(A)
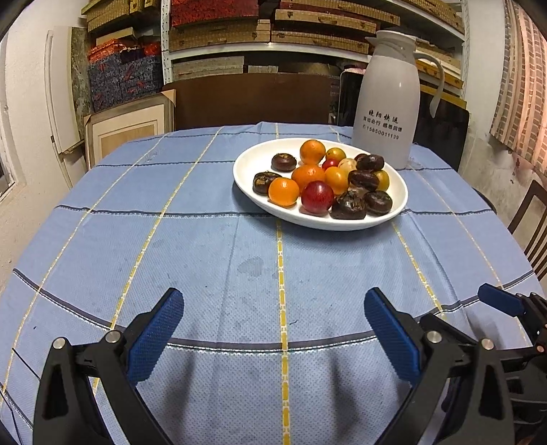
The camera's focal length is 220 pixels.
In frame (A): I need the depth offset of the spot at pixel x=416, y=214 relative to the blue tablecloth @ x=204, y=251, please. 62 mm.
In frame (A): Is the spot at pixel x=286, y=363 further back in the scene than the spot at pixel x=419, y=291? No.
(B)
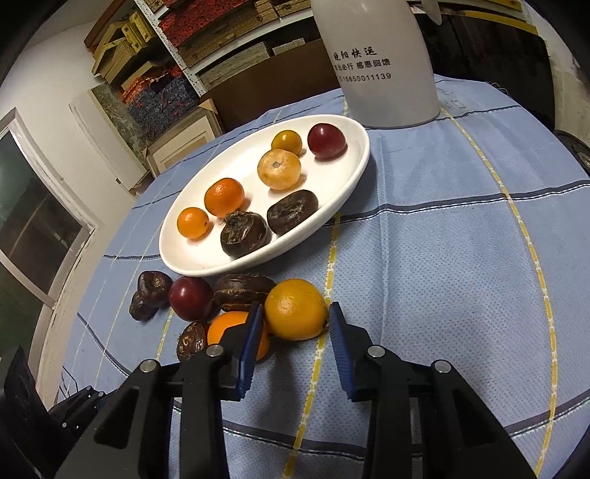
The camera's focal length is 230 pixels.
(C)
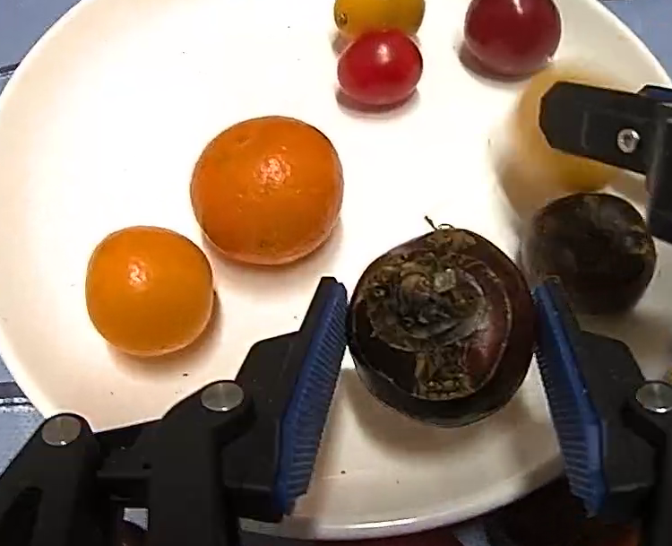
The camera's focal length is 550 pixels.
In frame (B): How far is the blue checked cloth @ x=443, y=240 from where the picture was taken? 132 mm.
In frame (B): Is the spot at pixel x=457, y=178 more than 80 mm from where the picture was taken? Yes.
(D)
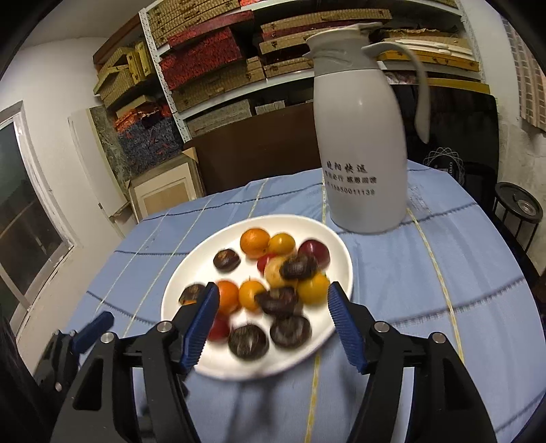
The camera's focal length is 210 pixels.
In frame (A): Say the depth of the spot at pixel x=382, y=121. 361 mm.
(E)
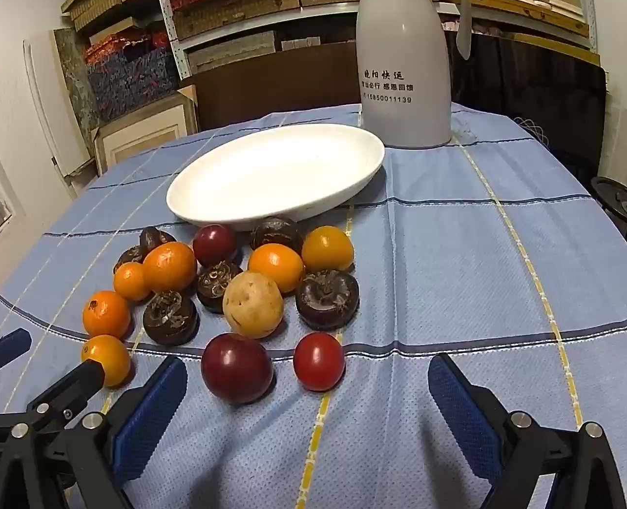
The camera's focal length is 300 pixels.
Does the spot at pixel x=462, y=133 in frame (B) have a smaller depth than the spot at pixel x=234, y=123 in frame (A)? Yes.
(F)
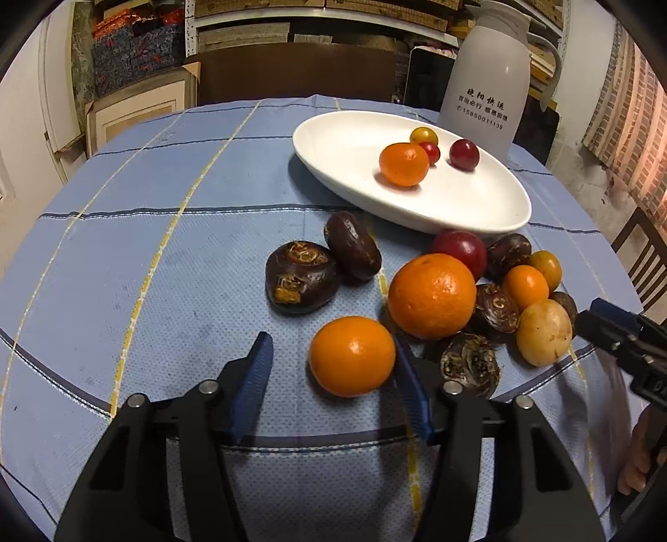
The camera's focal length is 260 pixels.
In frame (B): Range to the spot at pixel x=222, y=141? 493 mm.
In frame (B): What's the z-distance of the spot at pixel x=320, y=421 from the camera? 98 mm.
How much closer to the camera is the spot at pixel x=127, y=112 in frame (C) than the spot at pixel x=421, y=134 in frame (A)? 1124 mm.
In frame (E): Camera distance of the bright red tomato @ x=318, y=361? 148 mm.
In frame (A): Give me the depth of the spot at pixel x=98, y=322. 148 mm.
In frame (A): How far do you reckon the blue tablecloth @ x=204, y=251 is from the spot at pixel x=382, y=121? 387 mm.
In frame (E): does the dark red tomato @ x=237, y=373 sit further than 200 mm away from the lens No.
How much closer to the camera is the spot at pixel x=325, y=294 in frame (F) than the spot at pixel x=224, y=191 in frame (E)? 227 mm.
